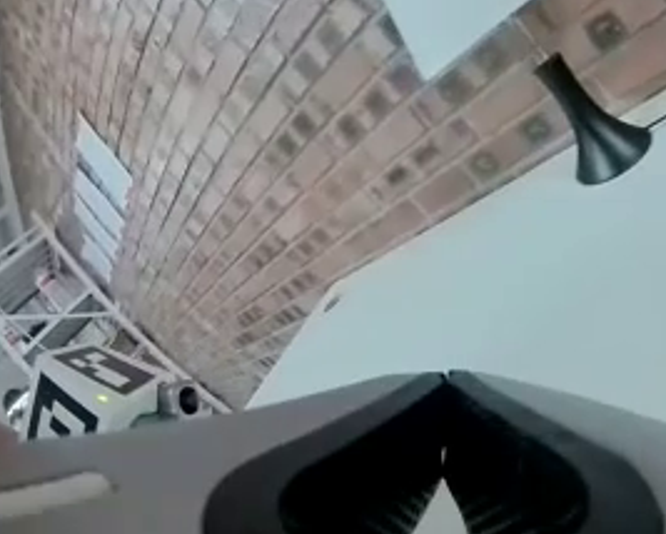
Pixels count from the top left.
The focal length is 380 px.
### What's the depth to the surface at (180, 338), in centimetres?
~198.5 cm

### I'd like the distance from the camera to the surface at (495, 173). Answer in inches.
~20.5 in

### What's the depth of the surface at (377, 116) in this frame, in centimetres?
~56.4 cm

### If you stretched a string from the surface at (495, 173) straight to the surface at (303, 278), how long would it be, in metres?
~0.589 m

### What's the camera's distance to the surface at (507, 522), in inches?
~3.2 in

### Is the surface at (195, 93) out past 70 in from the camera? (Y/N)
N

